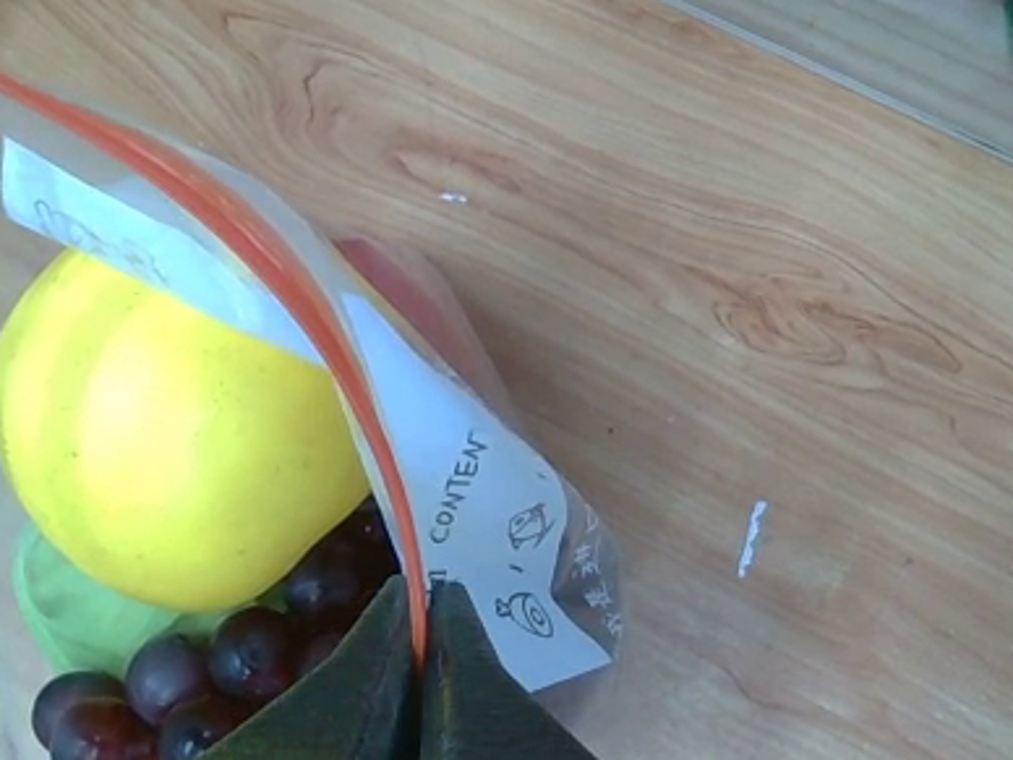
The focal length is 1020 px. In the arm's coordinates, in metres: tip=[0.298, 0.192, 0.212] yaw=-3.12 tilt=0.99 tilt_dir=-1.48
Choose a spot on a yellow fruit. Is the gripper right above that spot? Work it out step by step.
Yellow fruit: at (178, 453)
Going straight down, the gripper lands at: (506, 601)
Offset right in the image: about -0.045 m
Offset up in the image: about 0.025 m
Image right, in the arm's axes = (cos(yaw), sin(yaw)) = (cos(-3.12), sin(-3.12)) = (-1.000, -0.022)
Image up, in the arm's axes = (-sin(yaw), cos(yaw)) = (0.022, -1.000)
Move = offset right * image right + offset up * image up = -0.045 * (-1.000, -0.022) + 0.025 * (0.022, -1.000) = (0.046, -0.024) m
New position = tip + move = (0.298, 0.192) + (0.046, -0.024) = (0.344, 0.168) m
Length of the move = sqrt(0.046^2 + (-0.024)^2) = 0.052 m
Lined up (within 0.02 m)? 0.052 >= 0.02, so no
